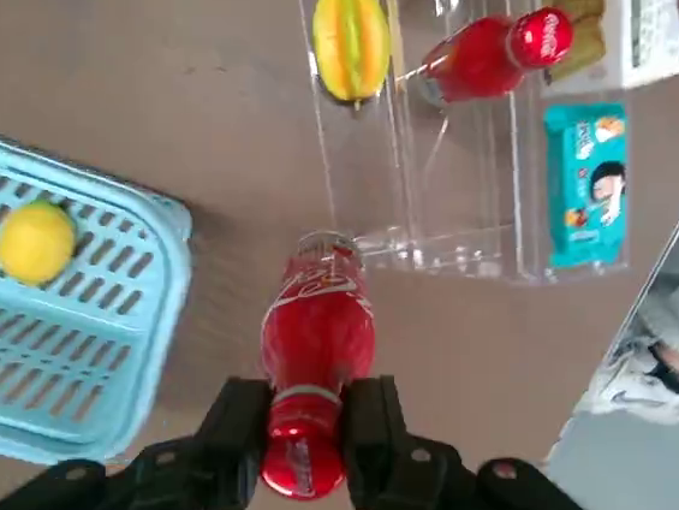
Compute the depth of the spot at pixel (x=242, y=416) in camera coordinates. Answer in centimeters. approximately 11.8 cm
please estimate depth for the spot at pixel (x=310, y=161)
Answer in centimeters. approximately 49.9 cm
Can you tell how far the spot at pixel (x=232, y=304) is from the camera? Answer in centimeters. approximately 53.4 cm
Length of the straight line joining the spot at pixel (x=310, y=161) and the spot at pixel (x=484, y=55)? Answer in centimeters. approximately 24.9 cm
